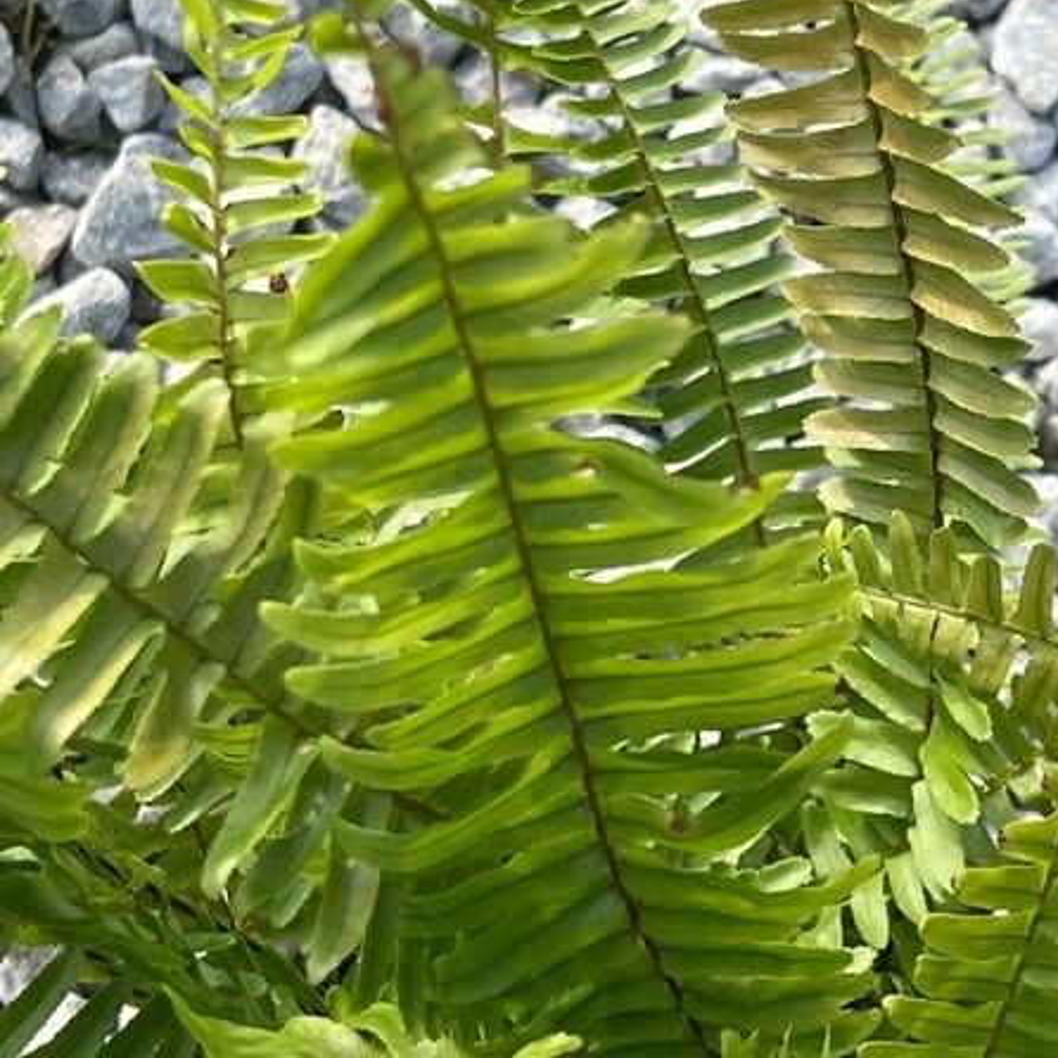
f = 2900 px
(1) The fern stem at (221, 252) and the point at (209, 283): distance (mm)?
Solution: roughly 12mm
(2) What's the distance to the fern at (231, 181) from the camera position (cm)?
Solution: roughly 71.9cm
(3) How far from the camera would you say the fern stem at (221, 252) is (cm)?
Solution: roughly 71.5cm
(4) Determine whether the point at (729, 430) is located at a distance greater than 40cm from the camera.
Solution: yep
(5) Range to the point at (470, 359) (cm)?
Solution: roughly 52.0cm
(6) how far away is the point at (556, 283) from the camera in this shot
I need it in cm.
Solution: roughly 50.6cm
